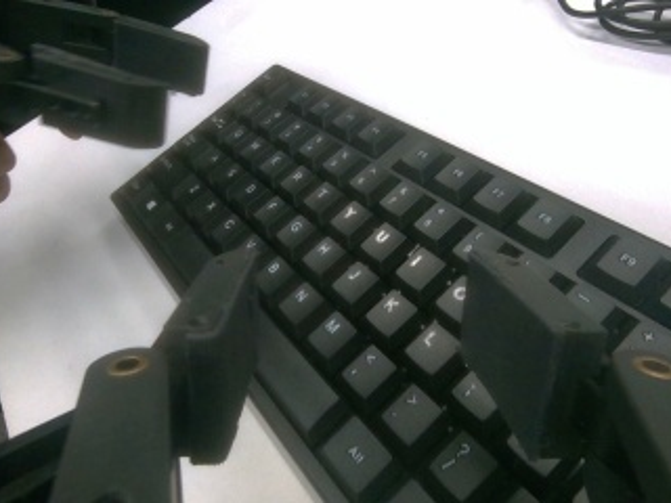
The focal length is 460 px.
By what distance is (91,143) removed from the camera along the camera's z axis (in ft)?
1.063

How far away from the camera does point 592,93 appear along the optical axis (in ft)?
0.713

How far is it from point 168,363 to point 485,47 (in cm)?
26.0

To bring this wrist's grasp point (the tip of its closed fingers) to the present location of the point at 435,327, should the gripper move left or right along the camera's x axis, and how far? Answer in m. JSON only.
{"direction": "right", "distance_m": 0.027}

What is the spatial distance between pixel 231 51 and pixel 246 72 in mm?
39

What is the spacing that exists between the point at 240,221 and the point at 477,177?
0.334ft

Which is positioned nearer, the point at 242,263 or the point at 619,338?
the point at 242,263

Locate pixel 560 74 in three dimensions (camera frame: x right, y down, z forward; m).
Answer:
(0.112, -0.089, 0.231)

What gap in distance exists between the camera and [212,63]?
1.125 feet

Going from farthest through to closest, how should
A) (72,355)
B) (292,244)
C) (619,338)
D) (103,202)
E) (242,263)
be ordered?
(103,202) → (72,355) → (292,244) → (619,338) → (242,263)

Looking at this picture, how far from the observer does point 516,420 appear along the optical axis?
0.083 metres

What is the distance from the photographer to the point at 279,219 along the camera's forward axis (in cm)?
19.7

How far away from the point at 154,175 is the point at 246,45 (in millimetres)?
155

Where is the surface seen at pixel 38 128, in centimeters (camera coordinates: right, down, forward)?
(-24.5, -10.1, 36.6)

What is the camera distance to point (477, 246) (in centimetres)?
15.9

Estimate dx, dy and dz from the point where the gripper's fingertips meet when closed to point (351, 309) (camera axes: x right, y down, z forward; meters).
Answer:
(0.000, 0.014, 0.049)

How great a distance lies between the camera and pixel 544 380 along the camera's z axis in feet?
0.243

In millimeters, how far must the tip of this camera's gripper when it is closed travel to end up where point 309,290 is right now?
60

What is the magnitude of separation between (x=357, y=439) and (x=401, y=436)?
0.043 feet

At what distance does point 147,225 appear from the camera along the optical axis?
0.226m

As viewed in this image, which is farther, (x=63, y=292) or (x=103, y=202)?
(x=103, y=202)

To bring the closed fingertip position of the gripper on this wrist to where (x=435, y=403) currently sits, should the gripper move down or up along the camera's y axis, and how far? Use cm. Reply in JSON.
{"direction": "down", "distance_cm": 3.8}

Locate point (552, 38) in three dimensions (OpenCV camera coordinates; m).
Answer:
(0.117, -0.115, 0.249)

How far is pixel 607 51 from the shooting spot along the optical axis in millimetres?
231

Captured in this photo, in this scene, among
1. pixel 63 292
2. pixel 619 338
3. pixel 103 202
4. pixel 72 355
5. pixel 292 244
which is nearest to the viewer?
pixel 619 338

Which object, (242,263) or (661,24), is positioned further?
(661,24)

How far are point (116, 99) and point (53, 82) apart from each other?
0.021 metres
